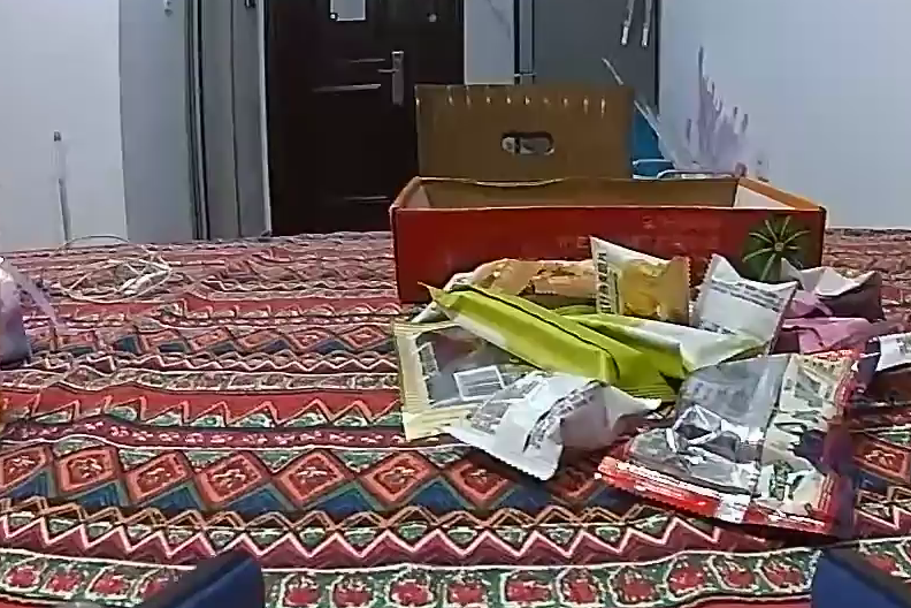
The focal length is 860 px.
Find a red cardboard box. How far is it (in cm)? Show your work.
Location: (453, 226)
Opposite edges: (393, 241), (825, 213)
Apparent size = √((825 - 393)² + (241 - 213)²) = 433 px
Actual size ≈ 31.7 cm
Distance from the camera = focal length · actual size / apparent size = 860 · 31.7 / 433 = 63.0 cm
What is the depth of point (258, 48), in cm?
450.0
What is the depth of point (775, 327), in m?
0.427
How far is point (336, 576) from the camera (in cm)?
26.9
